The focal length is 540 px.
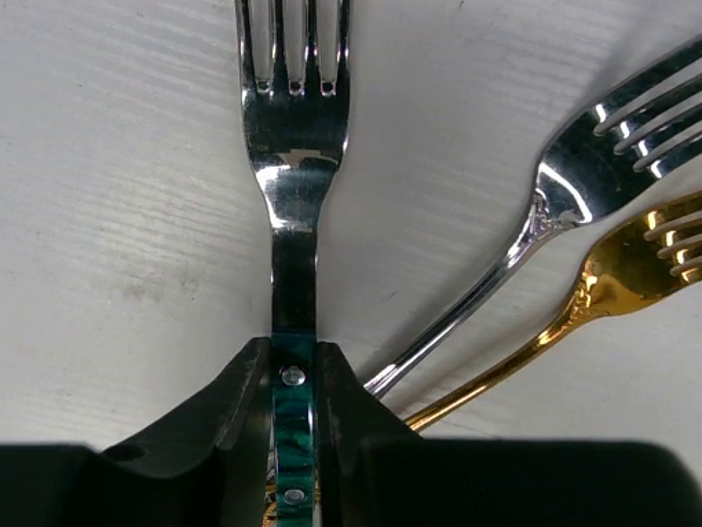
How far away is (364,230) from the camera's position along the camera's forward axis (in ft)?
0.45

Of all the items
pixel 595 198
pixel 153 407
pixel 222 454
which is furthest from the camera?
pixel 153 407

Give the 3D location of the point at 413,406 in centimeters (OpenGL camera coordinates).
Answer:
(1.9, -4.4, -16.5)

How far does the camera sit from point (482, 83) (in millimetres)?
124

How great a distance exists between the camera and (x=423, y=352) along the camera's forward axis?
15.3 cm

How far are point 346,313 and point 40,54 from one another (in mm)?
96

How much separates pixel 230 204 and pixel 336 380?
54 millimetres

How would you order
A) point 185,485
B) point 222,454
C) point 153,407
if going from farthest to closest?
point 153,407 → point 222,454 → point 185,485

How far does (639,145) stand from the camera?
0.421 feet

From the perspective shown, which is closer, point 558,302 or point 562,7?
point 562,7

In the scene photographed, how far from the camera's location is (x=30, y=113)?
122 mm

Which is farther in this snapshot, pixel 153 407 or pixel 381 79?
pixel 153 407

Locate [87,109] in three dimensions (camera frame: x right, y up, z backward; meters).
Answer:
(-0.061, 0.036, -0.122)

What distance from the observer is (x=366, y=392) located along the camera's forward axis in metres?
0.10

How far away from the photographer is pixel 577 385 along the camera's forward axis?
0.16 m

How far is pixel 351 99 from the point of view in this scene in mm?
124

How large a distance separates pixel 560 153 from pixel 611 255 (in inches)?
1.27

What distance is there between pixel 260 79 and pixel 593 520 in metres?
0.11

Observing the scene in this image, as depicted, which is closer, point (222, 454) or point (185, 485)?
point (185, 485)

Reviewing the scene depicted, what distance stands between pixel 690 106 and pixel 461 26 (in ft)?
0.18

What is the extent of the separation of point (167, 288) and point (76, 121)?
47 millimetres

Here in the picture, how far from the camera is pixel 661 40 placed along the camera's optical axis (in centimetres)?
12.1

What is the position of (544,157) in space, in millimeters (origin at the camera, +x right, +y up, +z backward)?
(45, 25, -130)
